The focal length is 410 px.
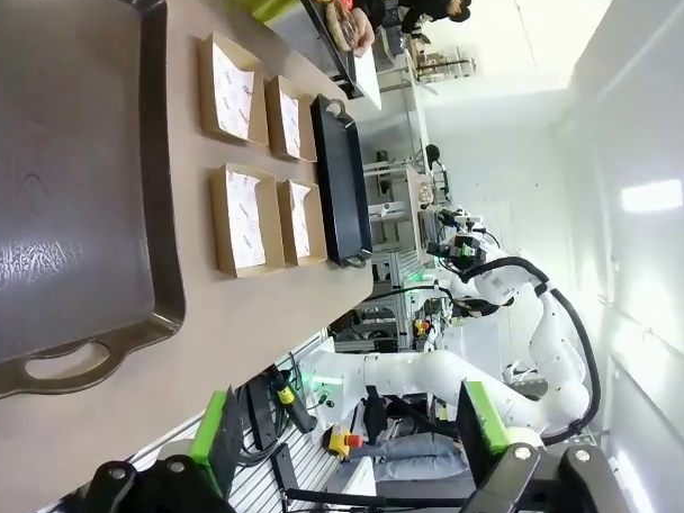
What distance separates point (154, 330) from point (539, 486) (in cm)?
35.8

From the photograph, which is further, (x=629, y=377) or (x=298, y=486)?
(x=629, y=377)

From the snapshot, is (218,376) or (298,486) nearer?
(218,376)

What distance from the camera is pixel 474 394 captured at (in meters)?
0.124

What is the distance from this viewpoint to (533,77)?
3.498m

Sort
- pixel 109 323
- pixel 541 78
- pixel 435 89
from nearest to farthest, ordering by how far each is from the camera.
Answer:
pixel 109 323
pixel 541 78
pixel 435 89

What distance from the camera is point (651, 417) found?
6.928 feet

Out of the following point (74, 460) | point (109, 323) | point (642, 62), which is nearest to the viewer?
point (74, 460)

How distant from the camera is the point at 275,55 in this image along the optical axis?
0.706 metres

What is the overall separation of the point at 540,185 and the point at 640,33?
2.423 meters

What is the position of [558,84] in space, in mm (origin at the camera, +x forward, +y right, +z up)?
(3378, 2127, 1696)

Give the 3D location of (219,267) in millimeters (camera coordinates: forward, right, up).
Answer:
(498, -154, -13)

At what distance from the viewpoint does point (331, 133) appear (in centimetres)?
94.2

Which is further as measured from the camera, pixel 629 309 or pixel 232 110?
pixel 629 309

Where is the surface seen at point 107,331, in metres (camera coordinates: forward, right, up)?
(0.318, -0.209, -0.066)

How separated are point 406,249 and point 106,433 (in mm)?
2327

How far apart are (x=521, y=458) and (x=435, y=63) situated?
4.442 metres

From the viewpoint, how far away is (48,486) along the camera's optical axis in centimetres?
22.4

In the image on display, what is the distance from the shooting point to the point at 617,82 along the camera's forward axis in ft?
7.619

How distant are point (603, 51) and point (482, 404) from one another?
3.424 meters

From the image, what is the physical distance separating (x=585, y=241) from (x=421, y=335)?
2.207 m

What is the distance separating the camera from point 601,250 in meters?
3.187

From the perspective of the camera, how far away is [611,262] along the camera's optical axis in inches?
116.22
